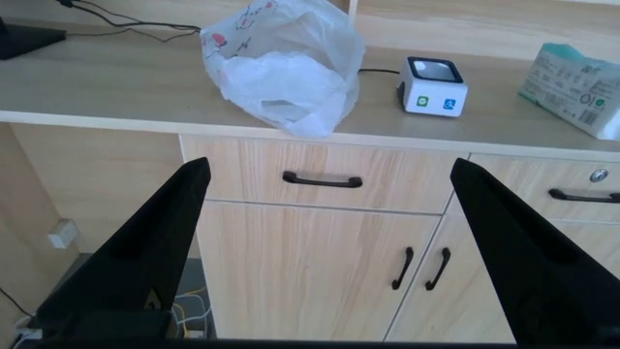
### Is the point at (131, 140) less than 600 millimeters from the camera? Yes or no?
no

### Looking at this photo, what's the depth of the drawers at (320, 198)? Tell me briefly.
The drawers at (320, 198) sits about 553 millimeters away.

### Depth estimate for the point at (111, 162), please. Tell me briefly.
Looks like 1081 millimeters.

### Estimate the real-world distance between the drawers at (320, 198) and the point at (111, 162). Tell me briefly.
Roughly 875 millimeters in a straight line.

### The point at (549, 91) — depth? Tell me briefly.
The point at (549, 91) sits about 603 millimeters away.

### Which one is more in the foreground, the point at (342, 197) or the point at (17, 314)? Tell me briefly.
The point at (342, 197) is in front.

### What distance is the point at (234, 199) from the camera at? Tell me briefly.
Approximately 555 millimeters.

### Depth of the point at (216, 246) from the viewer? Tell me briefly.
630 millimeters, roughly.

